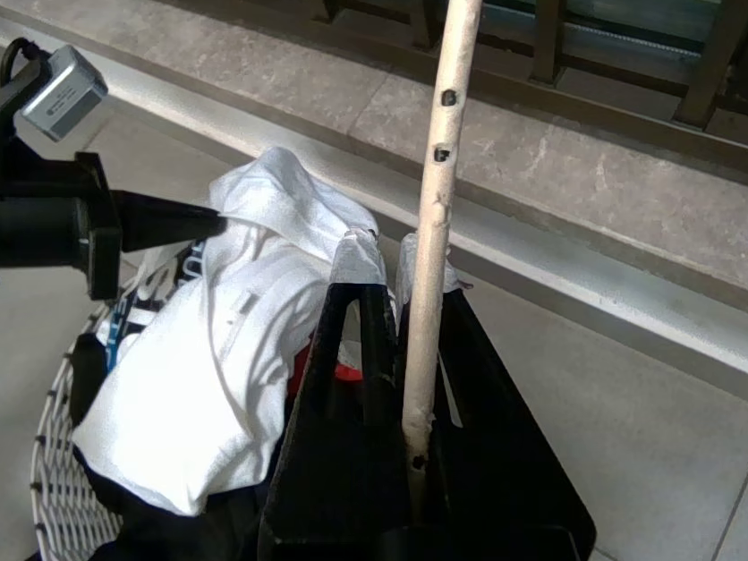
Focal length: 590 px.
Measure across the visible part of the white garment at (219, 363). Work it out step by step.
Physical size ≈ 27.5 cm
Edges: (144, 500), (320, 182)
Apparent size = √((320 − 144)² + (500 − 182)²) = 363 px
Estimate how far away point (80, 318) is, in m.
0.99
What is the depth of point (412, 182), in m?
0.69
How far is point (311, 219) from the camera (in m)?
0.42
